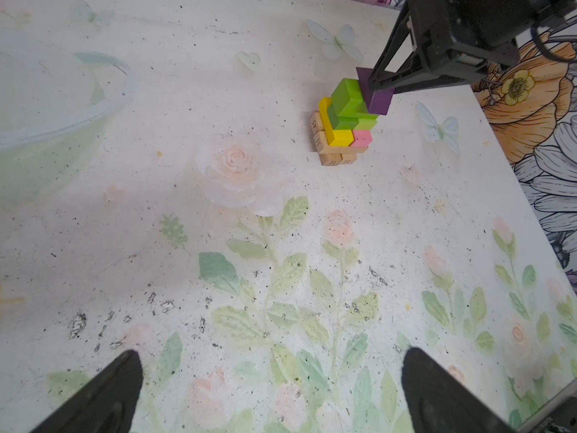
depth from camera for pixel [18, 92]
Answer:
25.1 centimeters.
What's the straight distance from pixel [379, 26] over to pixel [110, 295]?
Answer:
62.9 centimeters.
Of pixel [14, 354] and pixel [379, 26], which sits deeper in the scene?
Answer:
Pixel [379, 26].
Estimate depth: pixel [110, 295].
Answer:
23.1 centimeters.
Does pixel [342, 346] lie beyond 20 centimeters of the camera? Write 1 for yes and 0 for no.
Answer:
1
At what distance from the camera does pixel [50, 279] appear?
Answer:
21.7 centimeters.
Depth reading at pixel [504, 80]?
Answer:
62.6 centimeters.
